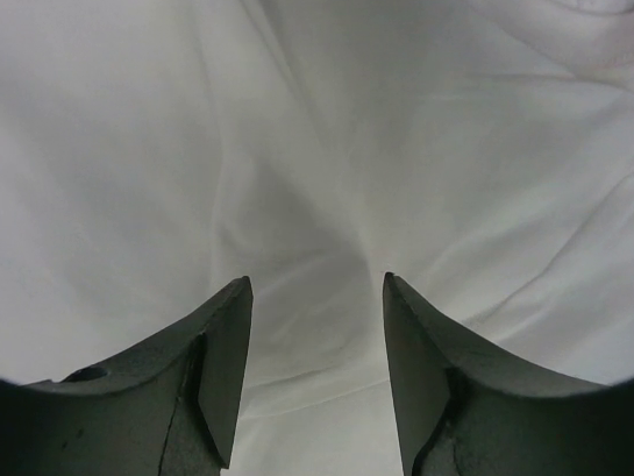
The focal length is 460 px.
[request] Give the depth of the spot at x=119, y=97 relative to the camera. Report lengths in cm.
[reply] About 16.7 centimetres.
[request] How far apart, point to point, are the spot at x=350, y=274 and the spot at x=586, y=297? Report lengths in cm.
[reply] About 10.0 centimetres.
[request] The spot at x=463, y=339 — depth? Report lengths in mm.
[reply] About 92 millimetres.
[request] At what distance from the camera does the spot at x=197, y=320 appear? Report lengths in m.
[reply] About 0.104 metres.
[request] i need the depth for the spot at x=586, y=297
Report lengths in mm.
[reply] About 187 millimetres.
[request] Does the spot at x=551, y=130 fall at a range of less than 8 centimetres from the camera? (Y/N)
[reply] N.
